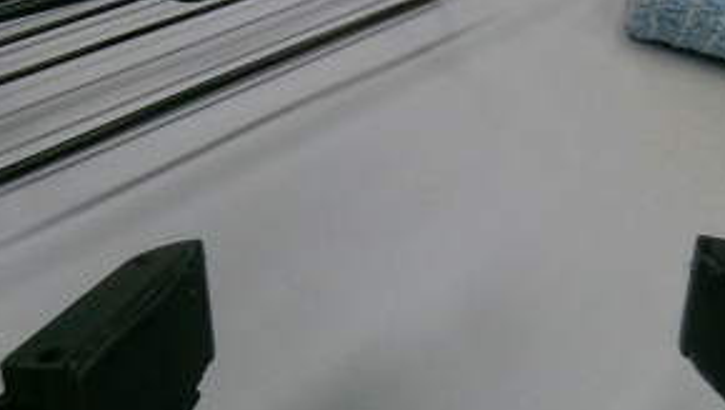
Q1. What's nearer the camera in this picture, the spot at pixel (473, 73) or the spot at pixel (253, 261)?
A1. The spot at pixel (253, 261).

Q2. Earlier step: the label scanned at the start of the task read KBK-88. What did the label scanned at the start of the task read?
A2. The label read KBK-88.

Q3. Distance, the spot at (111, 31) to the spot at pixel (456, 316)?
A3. Approx. 187 mm.

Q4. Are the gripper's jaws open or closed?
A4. The gripper's jaws are open.

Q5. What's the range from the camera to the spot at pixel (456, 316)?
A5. Approx. 153 mm.

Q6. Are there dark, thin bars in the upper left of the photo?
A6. Yes, there are.

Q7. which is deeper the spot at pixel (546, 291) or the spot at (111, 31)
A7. The spot at (111, 31).

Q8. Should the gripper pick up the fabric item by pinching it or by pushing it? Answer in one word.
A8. Pinching

